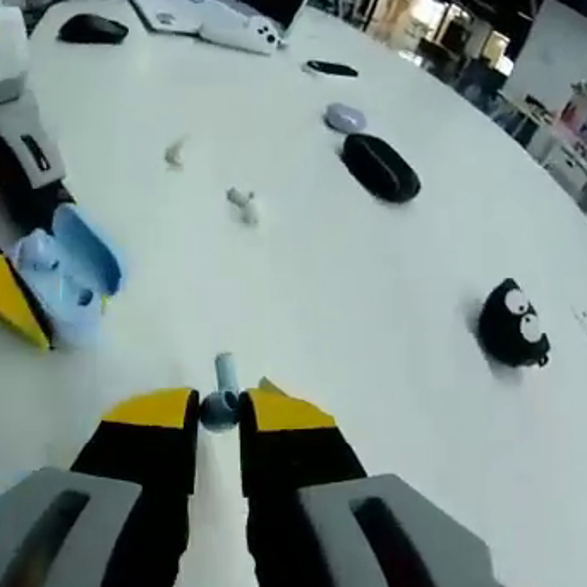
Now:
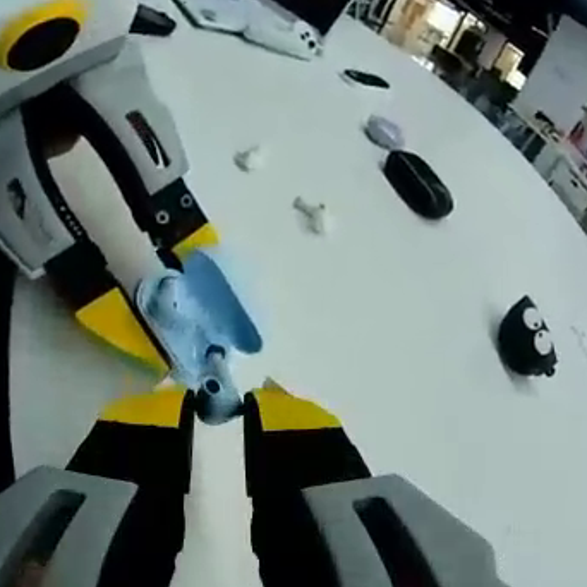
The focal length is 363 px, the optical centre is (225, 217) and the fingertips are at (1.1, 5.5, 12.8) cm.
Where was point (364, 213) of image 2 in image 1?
[315, 201]
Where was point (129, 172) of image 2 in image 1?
[21, 177]
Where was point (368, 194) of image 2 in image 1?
[321, 182]
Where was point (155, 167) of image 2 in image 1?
[40, 172]
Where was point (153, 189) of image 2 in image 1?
[36, 186]
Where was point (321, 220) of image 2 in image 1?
[253, 210]
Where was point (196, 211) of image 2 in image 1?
[68, 202]
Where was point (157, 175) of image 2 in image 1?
[40, 177]
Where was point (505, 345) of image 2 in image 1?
[485, 333]
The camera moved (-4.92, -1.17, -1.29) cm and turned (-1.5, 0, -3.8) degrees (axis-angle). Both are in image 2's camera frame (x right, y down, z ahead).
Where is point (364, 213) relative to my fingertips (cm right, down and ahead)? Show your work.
In image 1: (315, 201)
Lens distortion: too large to triangulate
Depth ≈ 29.3 cm
Right of the camera ≈ 11.9 cm
Down from the camera ≈ -0.3 cm
Offset = (right, down, depth) - fingertips = (11.9, -0.3, 29.3) - (1.1, 5.5, 12.8) = (10.8, -5.8, 16.5) cm
Between the fingers? no
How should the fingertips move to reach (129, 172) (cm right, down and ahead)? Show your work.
In image 1: (21, 177)
Lens distortion: too large to triangulate
Depth ≈ 14.0 cm
Right of the camera = (x - centre x) · depth / focal length = (129 - 225) · 14.0 / 363 = -3.7 cm
Down from the camera = (y - centre y) · depth / focal length = (172 - 217) · 14.0 / 363 = -1.7 cm
Offset = (right, down, depth) - fingertips = (-3.7, -1.7, 14.0) - (1.1, 5.5, 12.8) = (-4.8, -7.2, 1.2) cm
Between the fingers? no
